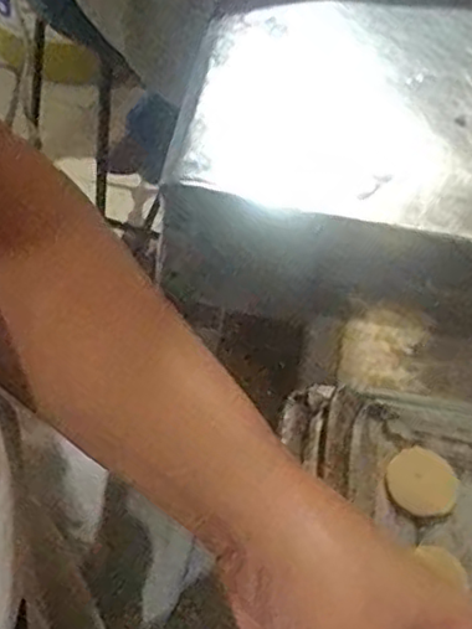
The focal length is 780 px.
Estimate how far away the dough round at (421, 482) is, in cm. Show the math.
Edge pixels: (384, 482), (458, 482)
Physical span ~ 3.2 cm
Apparent span = 458 - 384 = 74 px
Depth = focal length * physical span / apparent span = 780 * 3.2 / 74 = 33.7 cm
